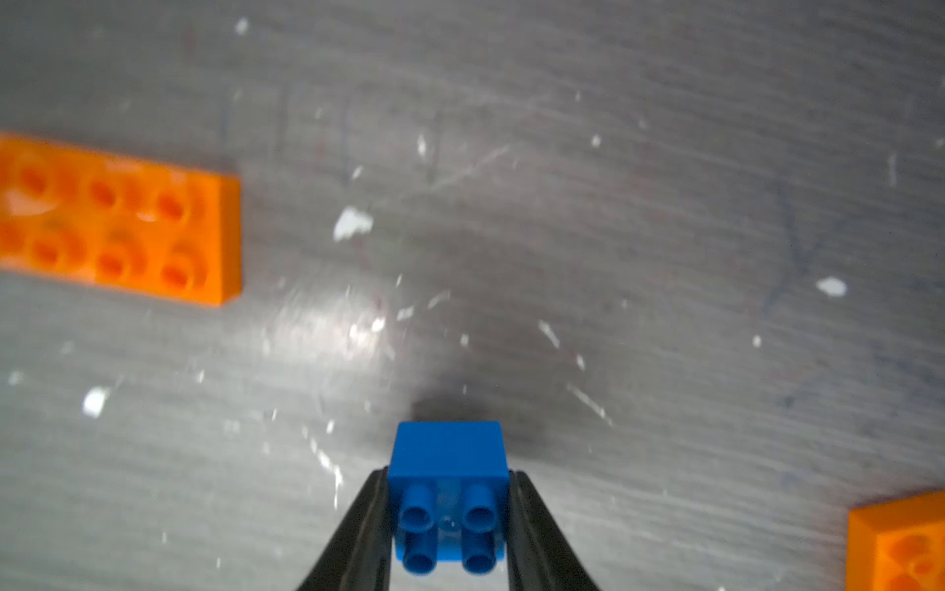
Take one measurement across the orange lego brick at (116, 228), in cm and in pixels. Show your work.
Real size ≈ 3.2 cm
Opposite edges: (106, 286), (130, 157)
Size in pixels = √((130 - 106)² + (286 - 157)²) = 131 px
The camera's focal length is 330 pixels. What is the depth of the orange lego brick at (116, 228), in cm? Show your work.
Depth = focal length × real size / size in pixels = 330 × 3.2 / 131 = 8.1 cm
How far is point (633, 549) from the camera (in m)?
0.117
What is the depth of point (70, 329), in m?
0.102
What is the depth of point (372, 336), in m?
0.099
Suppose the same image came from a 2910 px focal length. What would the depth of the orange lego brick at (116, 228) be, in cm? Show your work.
Depth = focal length × real size / size in pixels = 2910 × 3.2 / 131 = 71.1 cm
